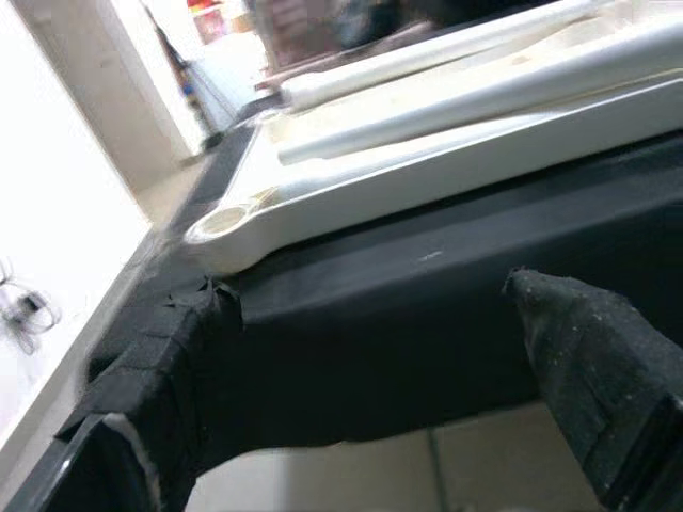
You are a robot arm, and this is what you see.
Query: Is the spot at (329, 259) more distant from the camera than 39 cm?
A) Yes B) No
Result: B
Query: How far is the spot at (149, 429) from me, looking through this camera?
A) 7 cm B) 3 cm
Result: A
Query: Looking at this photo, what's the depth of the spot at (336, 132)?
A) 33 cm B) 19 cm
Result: A
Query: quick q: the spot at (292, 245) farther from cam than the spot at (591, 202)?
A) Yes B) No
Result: A
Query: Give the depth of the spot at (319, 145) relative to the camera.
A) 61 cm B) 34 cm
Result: B
